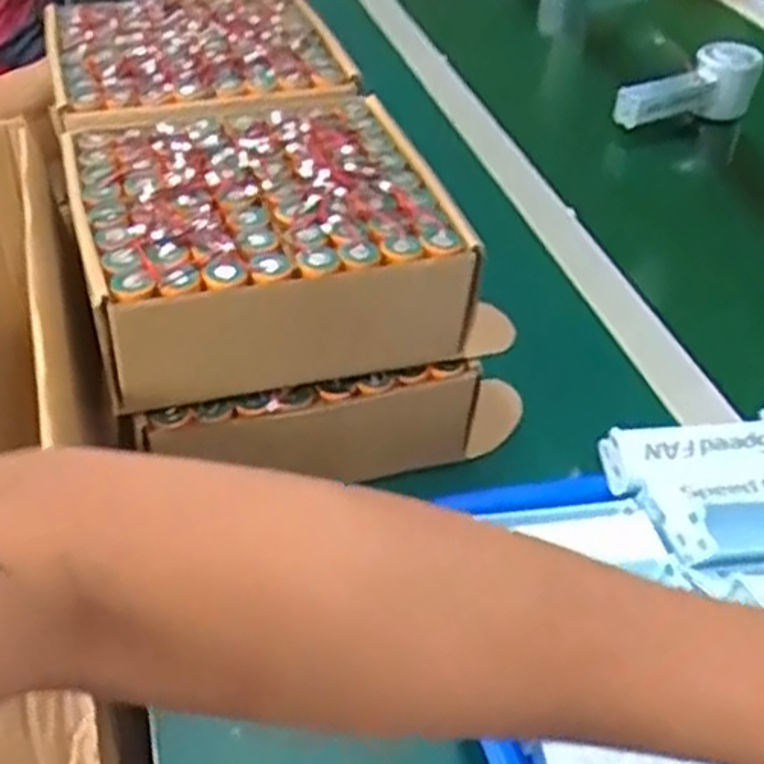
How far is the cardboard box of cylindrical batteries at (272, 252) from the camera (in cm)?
56.2
